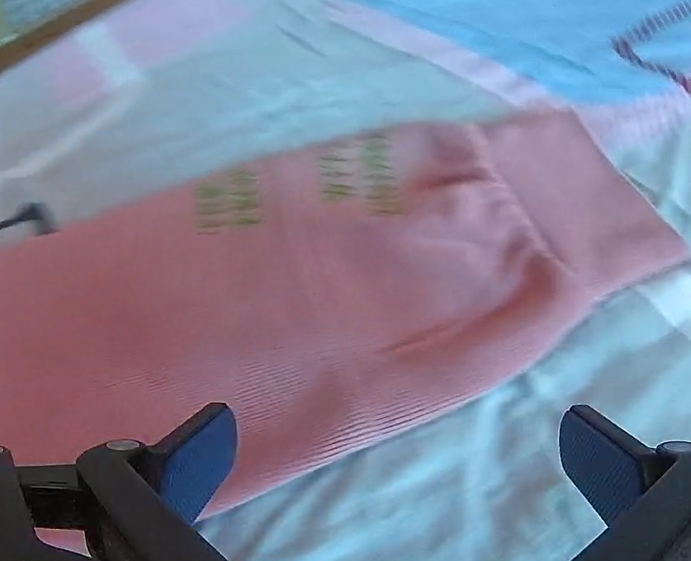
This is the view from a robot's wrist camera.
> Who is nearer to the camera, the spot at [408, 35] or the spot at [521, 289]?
the spot at [521, 289]
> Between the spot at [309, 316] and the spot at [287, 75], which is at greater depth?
the spot at [287, 75]
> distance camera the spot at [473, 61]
312 millimetres
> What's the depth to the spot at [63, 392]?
223 millimetres
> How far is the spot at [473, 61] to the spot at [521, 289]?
154 millimetres
